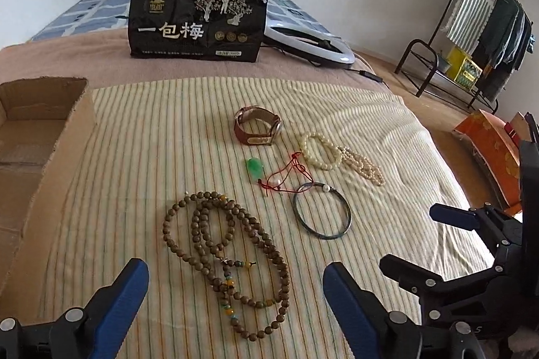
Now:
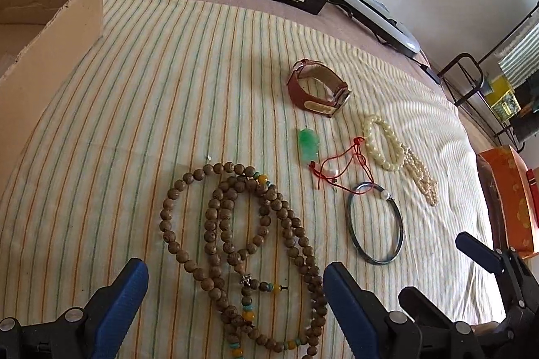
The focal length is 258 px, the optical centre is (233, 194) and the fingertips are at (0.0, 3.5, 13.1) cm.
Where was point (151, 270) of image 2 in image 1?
[163, 266]
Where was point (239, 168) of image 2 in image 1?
[207, 194]
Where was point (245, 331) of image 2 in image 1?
[231, 294]
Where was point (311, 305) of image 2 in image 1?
[278, 274]
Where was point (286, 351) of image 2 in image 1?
[266, 307]
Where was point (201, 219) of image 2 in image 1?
[188, 229]
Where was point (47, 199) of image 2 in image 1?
[86, 237]
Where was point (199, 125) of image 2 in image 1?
[177, 173]
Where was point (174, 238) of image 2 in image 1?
[173, 242]
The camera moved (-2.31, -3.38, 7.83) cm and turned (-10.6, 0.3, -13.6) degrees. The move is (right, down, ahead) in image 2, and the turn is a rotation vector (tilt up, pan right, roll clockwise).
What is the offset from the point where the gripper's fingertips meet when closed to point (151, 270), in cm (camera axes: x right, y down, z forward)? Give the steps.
Match in image 1: (163, 266)
Lens distortion: small
Corrected for the turn = (163, 266) rotated by (10.6, -0.3, 13.6) degrees = (154, 199)
Parallax in y = 199 - 270 = -71 px
Pixels from centre = 199 - 194 = 5 px
Depth = (focal length * move down - pixels from centre * move ahead) / parallax = (258 * (-3.38) - 5 * 7.83) / (-71) = (-872.04 - 39.15) / (-71) = -911.19 / (-71) = 12.8 cm
Right of the camera ≈ -4.3 cm
Down from the camera ≈ 4.0 cm
From the fingertips = (right, down, depth) - fingertips = (-4.3, 4.0, 12.8) - (0.0, 3.5, 13.1) = (-4.3, 0.5, -0.3) cm
Between the fingers? maybe
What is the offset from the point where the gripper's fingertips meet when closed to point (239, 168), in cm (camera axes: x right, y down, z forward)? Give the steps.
Match in image 1: (207, 194)
Lens distortion: small
Corrected for the turn = (207, 194) rotated by (10.6, -0.3, 13.6) degrees = (212, 140)
Parallax in y = 140 - 168 = -28 px
Pixels from centre = 140 - 194 = -54 px
Depth = (focal length * move down - pixels from centre * move ahead) / parallax = (258 * (-3.38) - (-54) * 7.83) / (-28) = (-872.04 - (-422.82)) / (-28) = -449.22 / (-28) = 16.0 cm
Right of the camera = (x - centre x) * depth / focal length = (239 - 233) * 16.0 / 258 = 0.4 cm
Down from the camera = (y - centre y) * depth / focal length = (168 - 194) * 16.0 / 258 = -1.6 cm
From the fingertips = (right, down, depth) - fingertips = (0.4, -1.6, 16.0) - (0.0, 3.5, 13.1) = (0.4, -5.1, 2.9) cm
Between the fingers? no
